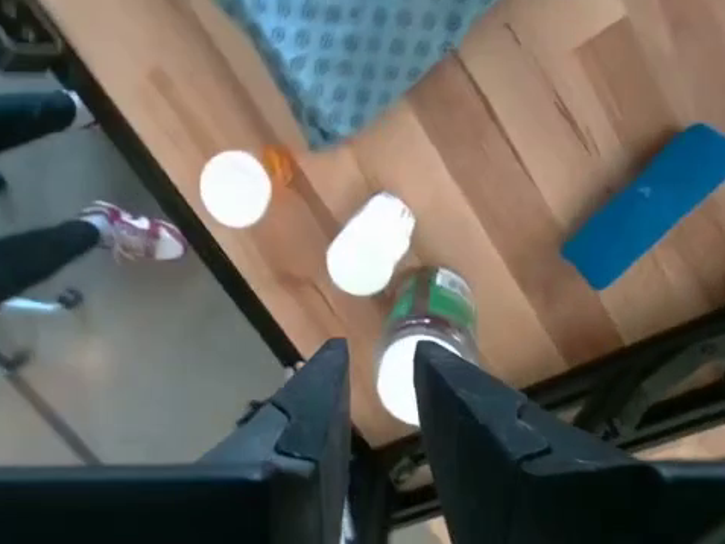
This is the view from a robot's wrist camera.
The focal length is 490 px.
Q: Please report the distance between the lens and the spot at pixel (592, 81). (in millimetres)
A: The camera is 308 mm from the spot at pixel (592, 81).
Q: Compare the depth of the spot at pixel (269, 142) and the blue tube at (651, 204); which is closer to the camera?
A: That's the blue tube at (651, 204).
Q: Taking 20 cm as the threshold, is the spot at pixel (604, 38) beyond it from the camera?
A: yes
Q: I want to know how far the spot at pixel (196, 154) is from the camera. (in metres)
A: Maybe 0.368 m.
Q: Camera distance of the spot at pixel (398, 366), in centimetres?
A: It's roughly 28.0 cm from the lens.
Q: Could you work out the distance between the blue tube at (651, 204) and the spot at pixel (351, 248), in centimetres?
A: Looks like 18.3 cm.
